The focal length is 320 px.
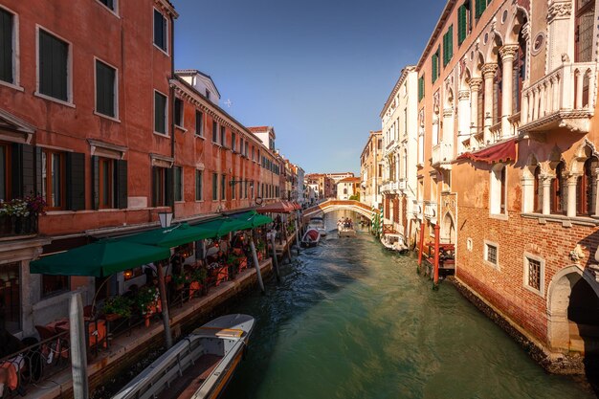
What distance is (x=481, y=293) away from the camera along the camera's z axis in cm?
1165

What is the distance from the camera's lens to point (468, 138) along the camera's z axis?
13.3 meters

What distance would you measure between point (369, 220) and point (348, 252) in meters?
17.9

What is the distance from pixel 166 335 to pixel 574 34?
11.7 meters

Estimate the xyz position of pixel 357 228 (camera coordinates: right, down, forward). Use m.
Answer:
(8.08, 4.01, 44.69)

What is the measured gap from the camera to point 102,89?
341 inches

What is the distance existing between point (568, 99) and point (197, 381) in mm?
9432

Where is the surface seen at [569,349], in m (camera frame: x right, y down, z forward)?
(6.23, 3.46, 7.38)

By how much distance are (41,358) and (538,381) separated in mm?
10143

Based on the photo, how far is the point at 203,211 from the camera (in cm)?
1494

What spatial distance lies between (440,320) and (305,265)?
1087 centimetres

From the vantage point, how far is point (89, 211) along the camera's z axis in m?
8.09

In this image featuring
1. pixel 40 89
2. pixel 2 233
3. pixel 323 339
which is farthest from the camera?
pixel 323 339

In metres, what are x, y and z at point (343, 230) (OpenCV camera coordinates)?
(4.88, 3.36, 35.16)

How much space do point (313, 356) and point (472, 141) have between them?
32.8 ft

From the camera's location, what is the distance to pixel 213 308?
10977 mm

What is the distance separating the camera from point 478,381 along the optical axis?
303 inches

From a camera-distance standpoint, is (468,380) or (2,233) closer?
(2,233)

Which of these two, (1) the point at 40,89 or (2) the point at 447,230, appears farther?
(2) the point at 447,230

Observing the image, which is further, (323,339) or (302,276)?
(302,276)

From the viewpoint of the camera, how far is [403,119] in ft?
89.1

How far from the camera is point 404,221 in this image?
26594mm

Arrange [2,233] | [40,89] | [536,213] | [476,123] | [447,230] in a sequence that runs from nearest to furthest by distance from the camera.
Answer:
[2,233] → [40,89] → [536,213] → [476,123] → [447,230]
